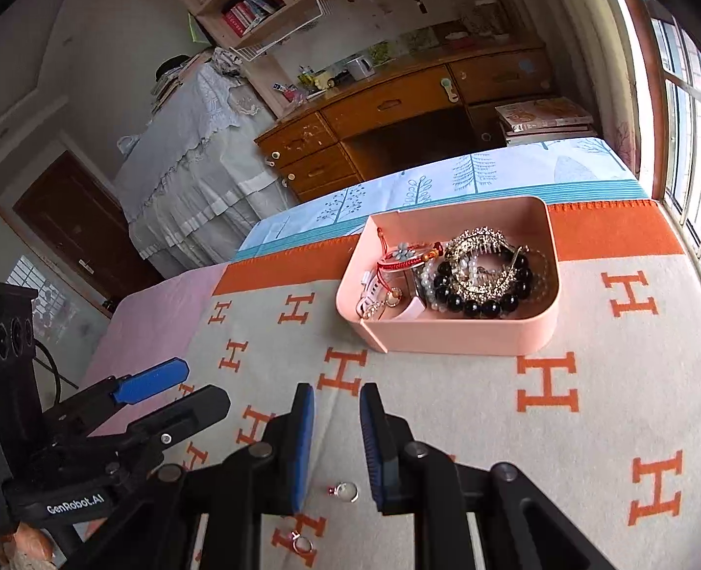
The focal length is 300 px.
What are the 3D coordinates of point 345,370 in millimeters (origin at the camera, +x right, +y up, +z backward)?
(-5, -77, -262)

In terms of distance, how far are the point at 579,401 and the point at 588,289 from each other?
9.4 cm

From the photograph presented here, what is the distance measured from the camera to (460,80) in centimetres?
75.6

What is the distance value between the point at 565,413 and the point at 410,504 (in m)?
0.154

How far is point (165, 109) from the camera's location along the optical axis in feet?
4.033

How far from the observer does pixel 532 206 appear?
0.732ft

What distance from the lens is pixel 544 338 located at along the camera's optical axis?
177mm

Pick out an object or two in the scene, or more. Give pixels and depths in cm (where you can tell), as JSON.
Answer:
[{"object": "pink tray", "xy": [457, 334], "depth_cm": 19.6}, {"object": "red bracelet", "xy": [406, 258]}]

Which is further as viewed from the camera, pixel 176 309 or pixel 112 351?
pixel 112 351

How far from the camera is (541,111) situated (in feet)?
1.890

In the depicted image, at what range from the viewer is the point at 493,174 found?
0.342 metres

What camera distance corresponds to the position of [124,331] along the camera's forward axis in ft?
3.846

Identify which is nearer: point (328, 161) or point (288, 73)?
point (328, 161)

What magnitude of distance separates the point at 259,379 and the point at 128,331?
1263mm

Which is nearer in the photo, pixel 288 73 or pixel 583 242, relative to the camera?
pixel 583 242

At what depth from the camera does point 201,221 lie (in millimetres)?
1490

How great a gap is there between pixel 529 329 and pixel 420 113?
978mm

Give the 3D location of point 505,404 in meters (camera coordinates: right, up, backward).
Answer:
(0.108, -0.079, -0.175)
